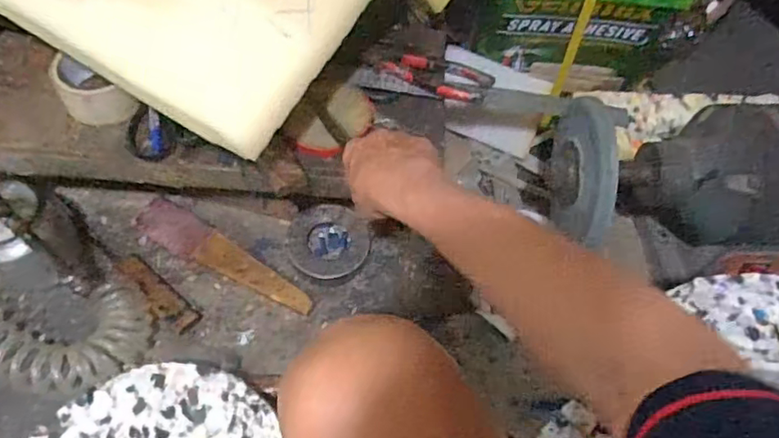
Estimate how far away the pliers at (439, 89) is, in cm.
68.7
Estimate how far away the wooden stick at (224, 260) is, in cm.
76.0
